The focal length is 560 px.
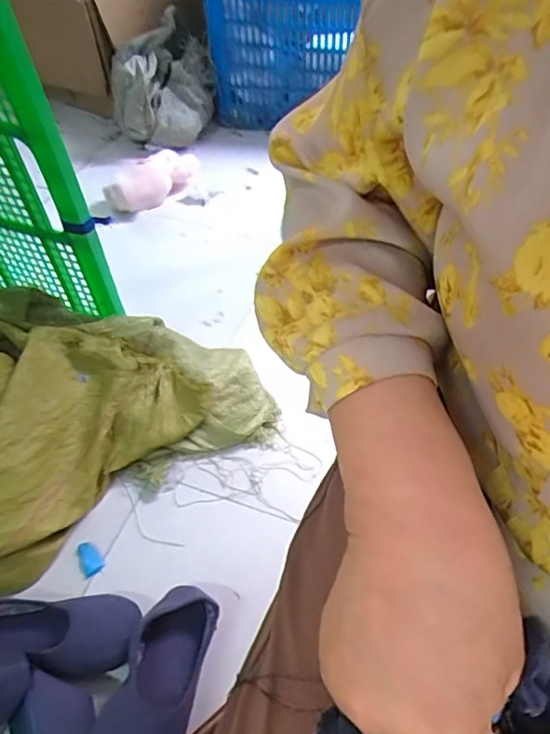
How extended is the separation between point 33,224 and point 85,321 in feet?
0.603

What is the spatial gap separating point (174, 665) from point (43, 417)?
40.5 cm

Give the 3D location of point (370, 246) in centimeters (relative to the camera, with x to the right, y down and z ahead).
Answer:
(4.9, -6.1, 28.7)

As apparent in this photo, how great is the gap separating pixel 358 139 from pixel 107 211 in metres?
1.270

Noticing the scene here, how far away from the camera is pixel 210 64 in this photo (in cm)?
152.4

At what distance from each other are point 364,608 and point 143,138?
154.2 centimetres

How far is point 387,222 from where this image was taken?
28.3cm

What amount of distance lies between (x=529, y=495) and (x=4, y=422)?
760 millimetres

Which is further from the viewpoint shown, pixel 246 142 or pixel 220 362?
pixel 246 142

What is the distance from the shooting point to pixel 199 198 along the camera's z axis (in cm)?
142.0

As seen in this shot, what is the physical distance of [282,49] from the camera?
1414mm

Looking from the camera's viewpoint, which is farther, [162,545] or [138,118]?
[138,118]

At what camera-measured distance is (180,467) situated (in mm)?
917

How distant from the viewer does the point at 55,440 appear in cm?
87.3

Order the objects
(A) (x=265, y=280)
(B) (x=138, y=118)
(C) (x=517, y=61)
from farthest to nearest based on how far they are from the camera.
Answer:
1. (B) (x=138, y=118)
2. (A) (x=265, y=280)
3. (C) (x=517, y=61)

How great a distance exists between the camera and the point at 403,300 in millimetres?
266

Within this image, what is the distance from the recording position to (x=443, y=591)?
19.6 cm

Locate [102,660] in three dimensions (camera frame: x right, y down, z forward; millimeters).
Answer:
(-220, 376, 712)

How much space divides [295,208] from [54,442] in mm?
678

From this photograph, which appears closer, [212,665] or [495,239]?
[495,239]

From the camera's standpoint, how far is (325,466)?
0.913 metres

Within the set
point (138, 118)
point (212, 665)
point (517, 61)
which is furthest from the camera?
point (138, 118)

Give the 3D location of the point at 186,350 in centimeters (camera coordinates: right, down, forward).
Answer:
(-15.5, -2.7, 100.0)
